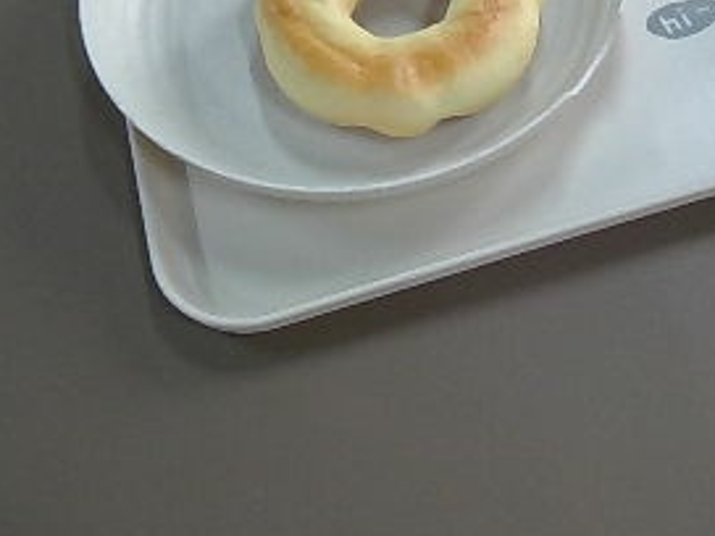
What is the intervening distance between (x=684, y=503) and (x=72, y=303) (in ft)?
0.703

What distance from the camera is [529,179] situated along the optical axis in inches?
16.37

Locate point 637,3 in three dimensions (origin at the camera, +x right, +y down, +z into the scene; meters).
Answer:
(0.103, -0.097, 0.443)

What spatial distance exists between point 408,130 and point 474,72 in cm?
3.0

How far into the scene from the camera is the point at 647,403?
37.2 cm

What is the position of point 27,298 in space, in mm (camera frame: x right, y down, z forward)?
(-111, 10, 434)

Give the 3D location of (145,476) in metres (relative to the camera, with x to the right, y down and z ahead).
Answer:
(-0.065, 0.066, 0.394)

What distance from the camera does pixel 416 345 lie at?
397 millimetres

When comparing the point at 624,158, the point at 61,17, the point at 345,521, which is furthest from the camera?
the point at 61,17

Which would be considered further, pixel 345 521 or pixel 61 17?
pixel 61 17

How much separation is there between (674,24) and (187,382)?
0.212 metres

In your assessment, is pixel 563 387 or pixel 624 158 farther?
pixel 624 158

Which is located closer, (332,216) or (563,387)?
(563,387)

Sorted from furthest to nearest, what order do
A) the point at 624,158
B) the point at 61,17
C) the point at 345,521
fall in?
the point at 61,17
the point at 624,158
the point at 345,521

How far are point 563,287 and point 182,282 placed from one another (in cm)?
12.7

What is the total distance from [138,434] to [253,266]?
67mm

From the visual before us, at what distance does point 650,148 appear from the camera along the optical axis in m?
0.413

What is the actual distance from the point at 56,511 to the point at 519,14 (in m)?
0.220

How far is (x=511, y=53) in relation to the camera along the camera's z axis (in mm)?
412

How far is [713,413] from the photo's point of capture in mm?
366

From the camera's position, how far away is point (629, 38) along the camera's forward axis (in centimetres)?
43.7

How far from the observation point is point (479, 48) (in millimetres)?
409

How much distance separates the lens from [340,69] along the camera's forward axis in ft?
1.360
